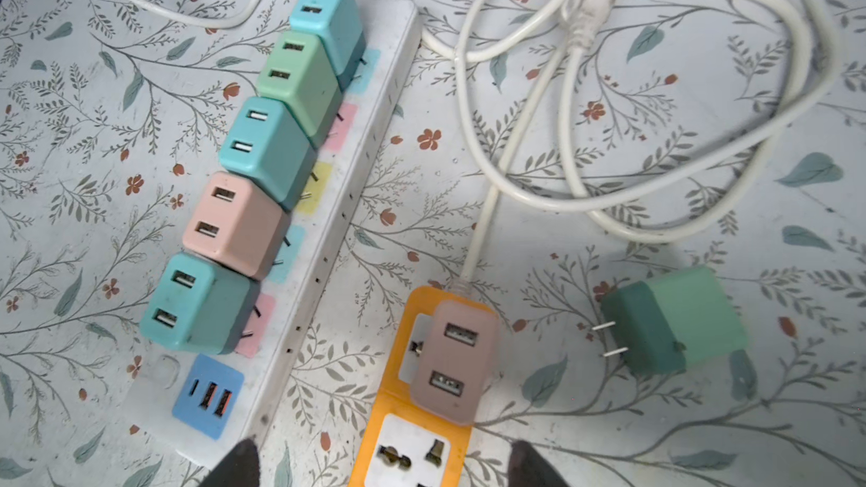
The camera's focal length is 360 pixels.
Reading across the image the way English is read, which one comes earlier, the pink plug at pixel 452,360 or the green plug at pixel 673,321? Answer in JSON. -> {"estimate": "the pink plug"}
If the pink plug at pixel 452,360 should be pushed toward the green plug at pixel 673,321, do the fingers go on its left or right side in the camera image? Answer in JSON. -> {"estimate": "left"}
